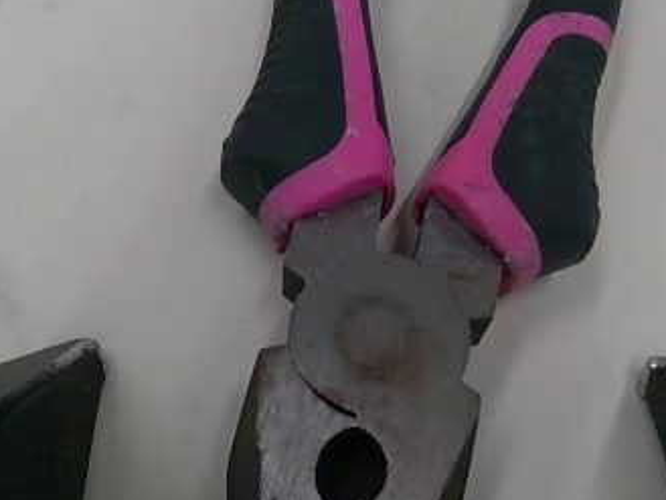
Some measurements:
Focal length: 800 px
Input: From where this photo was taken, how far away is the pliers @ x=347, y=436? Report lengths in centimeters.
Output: 8.3 cm
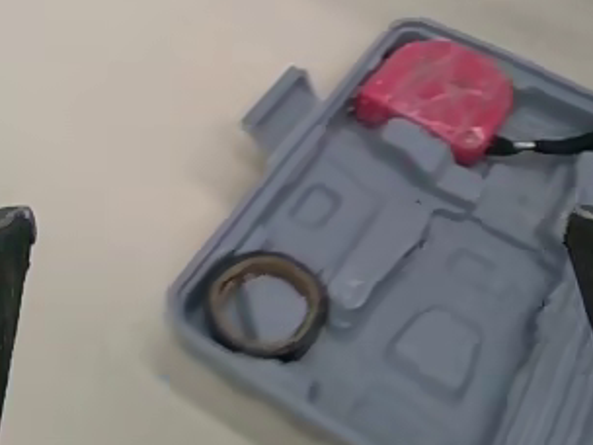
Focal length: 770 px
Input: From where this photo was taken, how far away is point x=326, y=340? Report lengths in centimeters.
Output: 27.2 cm
